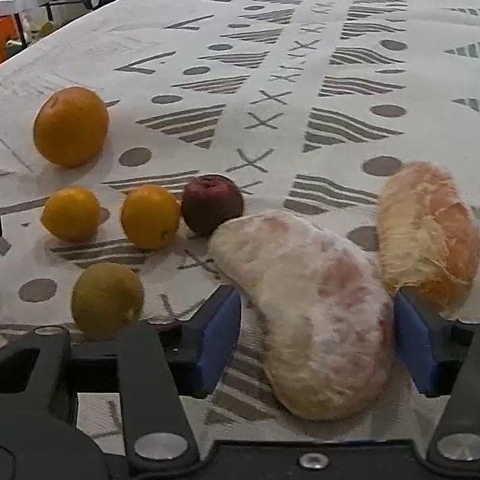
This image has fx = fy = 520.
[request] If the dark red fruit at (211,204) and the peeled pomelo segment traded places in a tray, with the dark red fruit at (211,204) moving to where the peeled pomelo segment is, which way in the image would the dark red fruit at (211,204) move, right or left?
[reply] right
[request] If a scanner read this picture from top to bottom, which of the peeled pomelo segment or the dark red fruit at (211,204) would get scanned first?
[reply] the dark red fruit
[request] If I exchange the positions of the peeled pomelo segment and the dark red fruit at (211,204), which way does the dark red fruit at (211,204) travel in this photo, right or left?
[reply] right
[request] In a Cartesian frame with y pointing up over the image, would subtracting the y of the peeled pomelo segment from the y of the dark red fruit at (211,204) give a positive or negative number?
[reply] positive
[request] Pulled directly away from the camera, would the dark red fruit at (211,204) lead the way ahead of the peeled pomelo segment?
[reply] yes
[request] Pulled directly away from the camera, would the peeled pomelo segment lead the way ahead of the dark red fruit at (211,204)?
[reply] no
